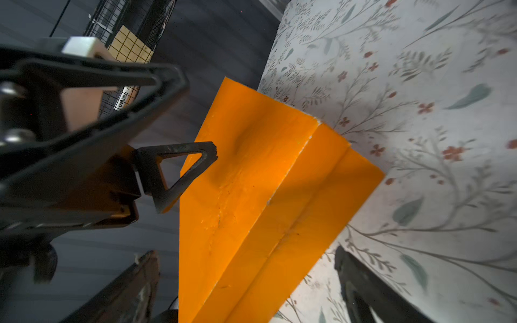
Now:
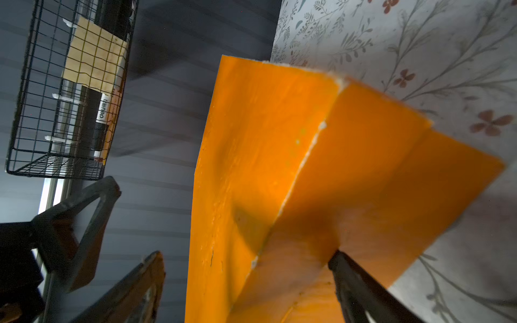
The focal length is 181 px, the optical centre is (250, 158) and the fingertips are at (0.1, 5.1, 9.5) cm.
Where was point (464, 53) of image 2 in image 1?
[370, 115]
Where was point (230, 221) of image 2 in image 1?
[240, 193]
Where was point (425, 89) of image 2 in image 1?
[353, 129]
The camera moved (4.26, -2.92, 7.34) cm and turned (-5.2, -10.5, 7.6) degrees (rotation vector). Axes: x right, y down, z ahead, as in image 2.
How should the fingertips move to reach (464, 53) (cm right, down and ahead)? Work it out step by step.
Match in image 1: (370, 115)
Lens distortion: small
Corrected for the turn = (370, 115) rotated by (5.2, 10.5, -7.6) degrees = (421, 68)
Disparity in x = 421 - 464 = -43 px
Pixels from centre = 421 - 250 = 171 px
Depth = (focal length * move right - pixels from centre * move ahead) / disparity = (181 * 4.26 - 171 * 7.34) / (-43) = (771.06 - 1255.14) / (-43) = -484.08 / (-43) = 11.3 cm
Right of the camera: about 13.4 cm
Down from the camera: about -6.1 cm
Offset = (right, down, depth) - fingertips = (13.4, -6.1, 11.3) - (0.1, 5.1, 9.5) = (13.3, -11.2, 1.8) cm
Between the fingers? no
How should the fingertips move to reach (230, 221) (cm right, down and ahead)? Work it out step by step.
Match in image 1: (240, 193)
Lens distortion: small
Corrected for the turn = (240, 193) rotated by (5.2, 10.5, -7.6) degrees = (277, 175)
Disparity in x = 277 - 230 = 47 px
Pixels from centre = 277 - 250 = 27 px
Depth = (focal length * move right - pixels from centre * move ahead) / disparity = (181 * 4.26 - 27 * 7.34) / 47 = (771.06 - 198.18) / 47 = 572.88 / 47 = 12.2 cm
Right of the camera: about -1.4 cm
Down from the camera: about 4.0 cm
Offset = (right, down, depth) - fingertips = (-1.4, 4.0, 12.2) - (0.1, 5.1, 9.5) = (-1.5, -1.1, 2.7) cm
Between the fingers? no
